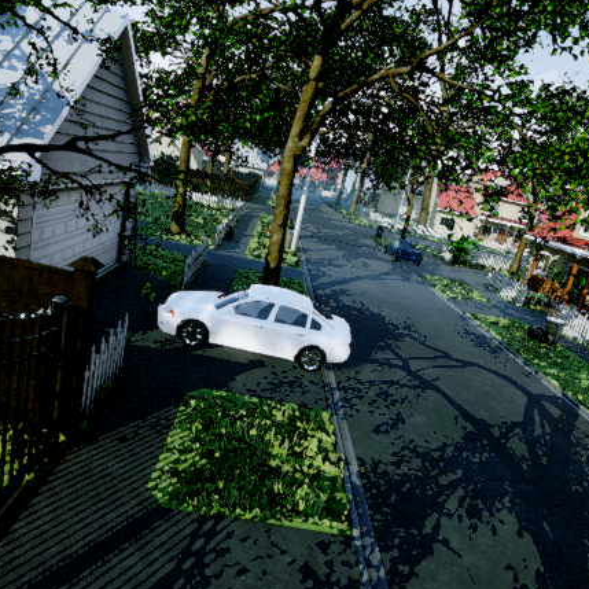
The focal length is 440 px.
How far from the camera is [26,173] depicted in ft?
21.8

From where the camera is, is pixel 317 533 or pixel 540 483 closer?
pixel 317 533

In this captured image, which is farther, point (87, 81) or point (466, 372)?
point (466, 372)

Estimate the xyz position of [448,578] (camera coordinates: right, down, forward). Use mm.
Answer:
(1944, 3532, 5613)

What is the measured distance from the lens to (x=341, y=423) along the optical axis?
862cm

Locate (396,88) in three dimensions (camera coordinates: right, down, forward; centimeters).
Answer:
(260, -524, 1067)

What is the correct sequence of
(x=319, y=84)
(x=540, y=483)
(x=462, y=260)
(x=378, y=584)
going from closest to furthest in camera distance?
(x=378, y=584) → (x=540, y=483) → (x=319, y=84) → (x=462, y=260)

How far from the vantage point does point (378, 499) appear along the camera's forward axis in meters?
6.79

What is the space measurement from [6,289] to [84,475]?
8.60 feet

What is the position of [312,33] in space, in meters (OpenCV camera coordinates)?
(0.58, -8.04, 13.00)

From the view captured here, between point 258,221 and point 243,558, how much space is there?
2895 centimetres

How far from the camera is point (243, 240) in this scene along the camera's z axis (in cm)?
2401

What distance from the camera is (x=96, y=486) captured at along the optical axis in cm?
590

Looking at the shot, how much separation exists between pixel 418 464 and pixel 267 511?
3075 millimetres

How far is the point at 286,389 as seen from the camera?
9355mm

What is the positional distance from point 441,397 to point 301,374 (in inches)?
134

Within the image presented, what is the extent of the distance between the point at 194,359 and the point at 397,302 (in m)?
10.8

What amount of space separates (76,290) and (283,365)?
543 centimetres

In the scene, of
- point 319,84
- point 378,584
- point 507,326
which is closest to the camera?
point 378,584

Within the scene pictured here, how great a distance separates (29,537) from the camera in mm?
5083

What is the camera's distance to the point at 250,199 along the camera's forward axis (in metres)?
49.4

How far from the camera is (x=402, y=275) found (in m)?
24.5

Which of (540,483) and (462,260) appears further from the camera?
(462,260)
